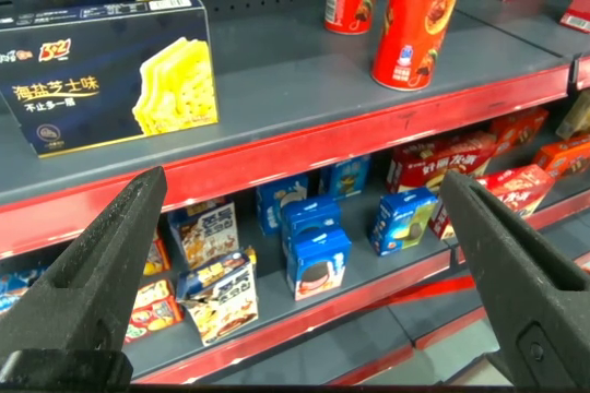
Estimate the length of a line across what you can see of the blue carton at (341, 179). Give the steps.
True size ≈ 11.3 cm
Edges: (320, 186), (367, 172)
Apparent size = sqrt((367 - 320)^2 + (186 - 172)^2) = 49 px
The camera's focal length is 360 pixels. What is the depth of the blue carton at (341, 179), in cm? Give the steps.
Distance from the camera = focal length * true size / apparent size = 360 * 11.3 / 49 = 83.0 cm
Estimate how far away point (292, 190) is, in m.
0.690
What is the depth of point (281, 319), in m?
0.644
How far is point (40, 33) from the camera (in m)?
0.182
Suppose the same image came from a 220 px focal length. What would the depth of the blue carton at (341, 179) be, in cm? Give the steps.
Distance from the camera = focal length * true size / apparent size = 220 * 11.3 / 49 = 50.7 cm
